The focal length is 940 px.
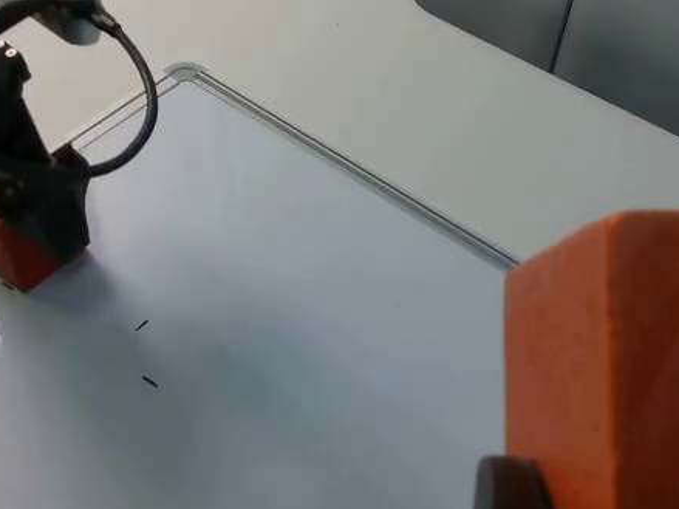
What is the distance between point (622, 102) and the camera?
83.5 cm

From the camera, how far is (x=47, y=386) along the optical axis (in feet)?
1.829

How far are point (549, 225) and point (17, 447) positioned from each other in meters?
0.381

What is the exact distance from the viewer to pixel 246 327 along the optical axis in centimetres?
59.3

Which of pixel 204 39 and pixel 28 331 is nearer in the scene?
pixel 28 331

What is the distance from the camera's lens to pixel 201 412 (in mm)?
551

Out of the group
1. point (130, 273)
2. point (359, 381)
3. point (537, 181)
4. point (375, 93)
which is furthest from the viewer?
point (375, 93)

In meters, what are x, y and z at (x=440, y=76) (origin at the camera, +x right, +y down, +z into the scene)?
(0.082, -0.146, 0.772)

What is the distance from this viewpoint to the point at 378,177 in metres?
0.684

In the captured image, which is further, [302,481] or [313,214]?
[313,214]

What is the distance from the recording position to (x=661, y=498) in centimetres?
8.3

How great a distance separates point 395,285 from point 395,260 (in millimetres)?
21

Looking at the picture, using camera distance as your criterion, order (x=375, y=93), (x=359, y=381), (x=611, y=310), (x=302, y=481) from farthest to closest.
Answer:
1. (x=375, y=93)
2. (x=359, y=381)
3. (x=302, y=481)
4. (x=611, y=310)

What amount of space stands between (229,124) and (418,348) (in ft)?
0.781

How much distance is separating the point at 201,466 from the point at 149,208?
20.1cm

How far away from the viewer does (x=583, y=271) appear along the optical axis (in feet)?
0.316

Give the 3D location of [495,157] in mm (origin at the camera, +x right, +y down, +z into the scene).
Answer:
(119, -74, 715)

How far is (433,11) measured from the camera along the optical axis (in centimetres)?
92.2

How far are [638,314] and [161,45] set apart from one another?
2.385ft

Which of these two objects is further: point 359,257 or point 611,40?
point 611,40

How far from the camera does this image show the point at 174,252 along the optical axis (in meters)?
0.627

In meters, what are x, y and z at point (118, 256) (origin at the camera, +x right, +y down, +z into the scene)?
(-0.144, 0.001, 0.622)
